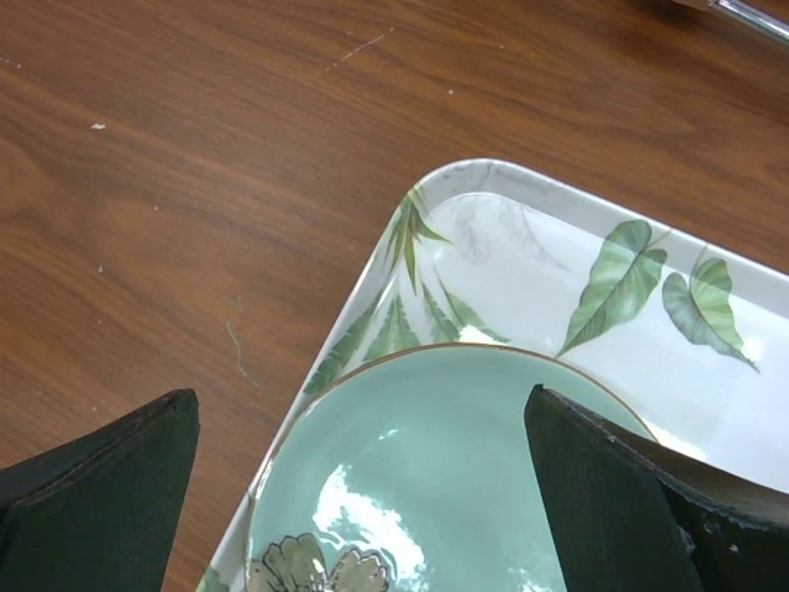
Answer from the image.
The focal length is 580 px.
In gripper-forward terms, how far away is the floral tray at <494, 255> from the tips?
(A) 3cm (B) 13cm (C) 7cm (D) 2cm
B
gap between jaw tips and the pale green plate at <401, 554>?
(A) 15cm (B) 8cm
A
Could you work out how far sideways the hand must move to line up with the floral tray at <494, 255>?
(A) 7cm to the right (B) 7cm to the left
A
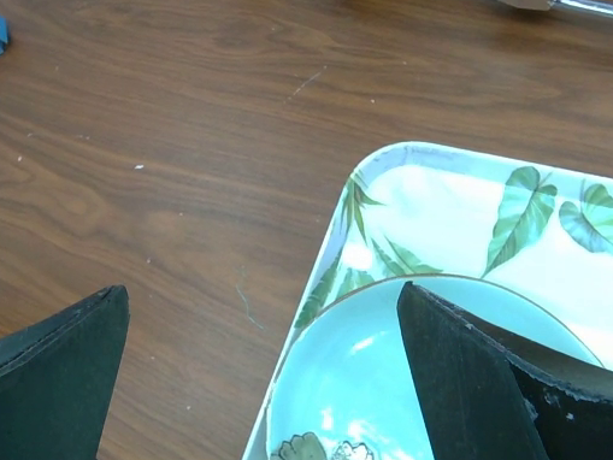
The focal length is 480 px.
In gripper-forward terms, how far away is the floral tray at <547, 233> from the tips?
(A) 5cm (B) 21cm (C) 11cm
C
Could you work out how far sideways the hand must move to line up with the floral tray at <547, 233>?
(A) 17cm to the left (B) 17cm to the right
B
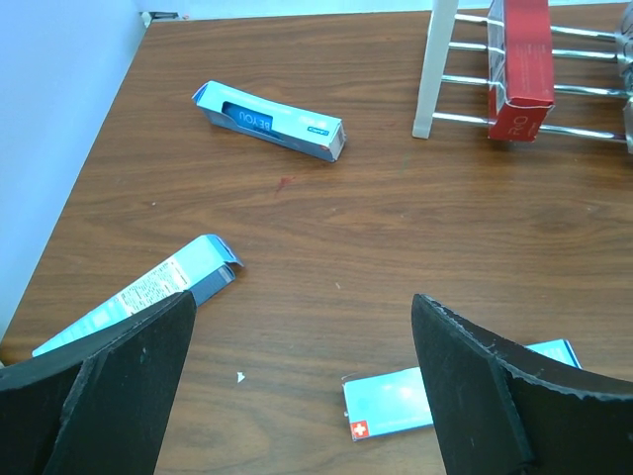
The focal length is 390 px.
In gripper-forward terms, how far away is the light blue toothpaste box at <199, 269> from the tips?
(A) 6cm (B) 21cm (C) 38cm (D) 11cm
D
Could you work out how far sideways the hand must move to line up with the light blue toothpaste box at <199, 269>?
(A) 9cm to the left (B) 9cm to the right
A
